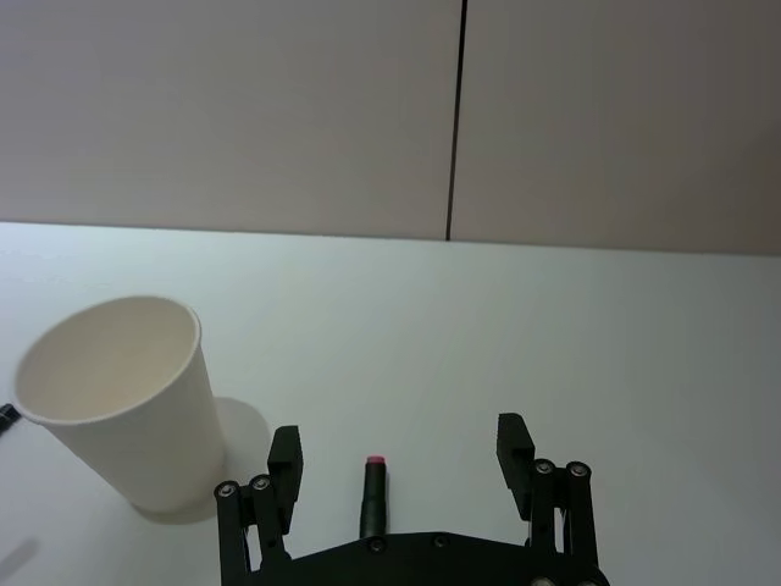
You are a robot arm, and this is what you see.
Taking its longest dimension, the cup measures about 12.1cm.
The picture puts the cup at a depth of 28.1cm.
